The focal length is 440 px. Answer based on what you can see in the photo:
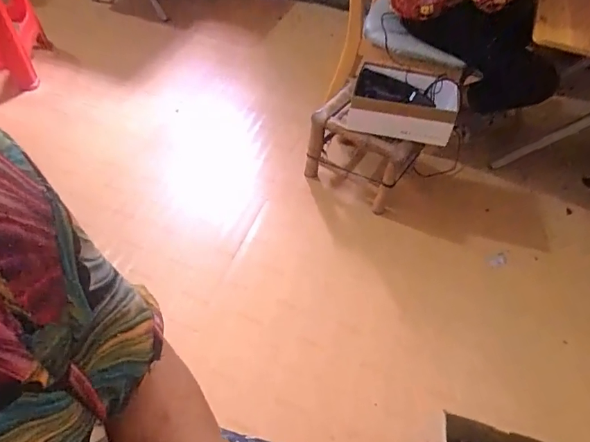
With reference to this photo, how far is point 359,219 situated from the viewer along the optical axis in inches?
54.95

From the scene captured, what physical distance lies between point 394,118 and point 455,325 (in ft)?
1.91

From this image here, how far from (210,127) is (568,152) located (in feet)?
3.75

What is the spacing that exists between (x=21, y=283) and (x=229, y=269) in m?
1.04

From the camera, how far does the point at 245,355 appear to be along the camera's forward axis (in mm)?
1053

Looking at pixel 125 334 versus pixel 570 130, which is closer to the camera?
pixel 125 334

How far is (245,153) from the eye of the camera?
59.27 inches

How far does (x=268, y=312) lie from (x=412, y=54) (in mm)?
876

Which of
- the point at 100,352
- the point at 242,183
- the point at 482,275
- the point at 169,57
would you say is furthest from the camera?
the point at 169,57

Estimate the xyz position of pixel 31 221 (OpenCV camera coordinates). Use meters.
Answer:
(-0.117, 0.000, 0.185)

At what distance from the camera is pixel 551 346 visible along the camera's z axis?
1.17 metres

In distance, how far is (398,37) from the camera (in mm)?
1316

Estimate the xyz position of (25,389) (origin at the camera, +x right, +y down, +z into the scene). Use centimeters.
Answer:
(-12.2, 7.7, 18.9)

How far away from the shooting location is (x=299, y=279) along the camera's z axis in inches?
48.65

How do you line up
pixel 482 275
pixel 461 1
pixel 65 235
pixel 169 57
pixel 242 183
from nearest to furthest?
pixel 65 235 < pixel 461 1 < pixel 482 275 < pixel 242 183 < pixel 169 57

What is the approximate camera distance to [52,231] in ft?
0.65

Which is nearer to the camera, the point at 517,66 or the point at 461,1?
the point at 461,1

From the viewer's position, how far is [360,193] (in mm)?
1359

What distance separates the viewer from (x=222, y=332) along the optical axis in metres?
1.08

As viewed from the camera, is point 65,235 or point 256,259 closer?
point 65,235

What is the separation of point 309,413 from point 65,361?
848 millimetres

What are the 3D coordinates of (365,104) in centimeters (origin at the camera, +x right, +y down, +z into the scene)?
(18.5, -30.8, 117.4)

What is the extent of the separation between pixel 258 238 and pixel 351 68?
64.6 centimetres
